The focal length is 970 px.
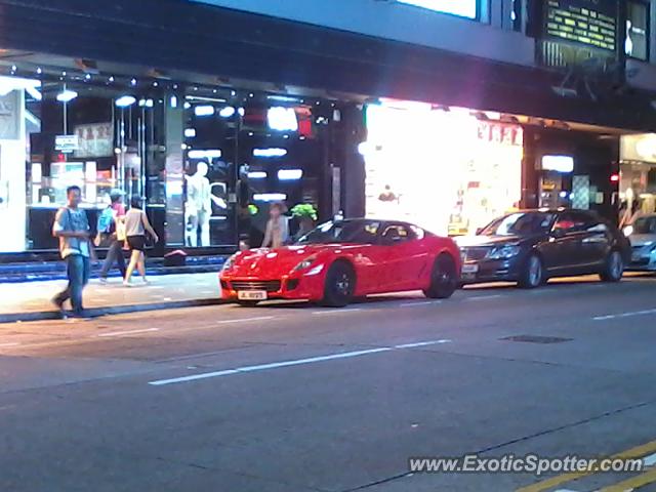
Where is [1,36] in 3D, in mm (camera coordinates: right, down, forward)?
(-5640, -3621, 16797)

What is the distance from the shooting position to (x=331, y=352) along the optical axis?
10.4 metres

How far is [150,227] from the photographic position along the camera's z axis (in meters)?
20.0

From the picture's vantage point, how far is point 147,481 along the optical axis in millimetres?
5555

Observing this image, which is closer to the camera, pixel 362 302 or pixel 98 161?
pixel 362 302

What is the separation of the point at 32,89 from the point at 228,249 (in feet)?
20.4

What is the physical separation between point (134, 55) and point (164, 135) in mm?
3415

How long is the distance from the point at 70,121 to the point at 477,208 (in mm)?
13660

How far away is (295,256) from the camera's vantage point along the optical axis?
609 inches

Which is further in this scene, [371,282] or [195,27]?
[195,27]

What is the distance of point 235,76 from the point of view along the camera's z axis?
20.7m

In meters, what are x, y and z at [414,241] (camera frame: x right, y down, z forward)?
(1.53, -0.08, 17.19)

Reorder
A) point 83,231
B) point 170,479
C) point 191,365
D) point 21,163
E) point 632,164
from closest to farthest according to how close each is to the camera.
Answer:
point 170,479
point 191,365
point 83,231
point 21,163
point 632,164

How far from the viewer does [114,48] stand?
1845 cm

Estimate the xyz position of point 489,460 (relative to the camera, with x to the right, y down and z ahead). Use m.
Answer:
(1.00, 1.33, 6.02)

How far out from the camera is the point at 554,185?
33.4 m

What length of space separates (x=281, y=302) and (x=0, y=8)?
7.03 m

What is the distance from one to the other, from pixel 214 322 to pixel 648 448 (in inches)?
328

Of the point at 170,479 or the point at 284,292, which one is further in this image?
the point at 284,292

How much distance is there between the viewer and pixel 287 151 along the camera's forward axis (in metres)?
24.9

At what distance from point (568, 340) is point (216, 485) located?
22.8 feet

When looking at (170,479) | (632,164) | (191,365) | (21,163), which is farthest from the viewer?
(632,164)

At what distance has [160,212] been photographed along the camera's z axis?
2200 centimetres
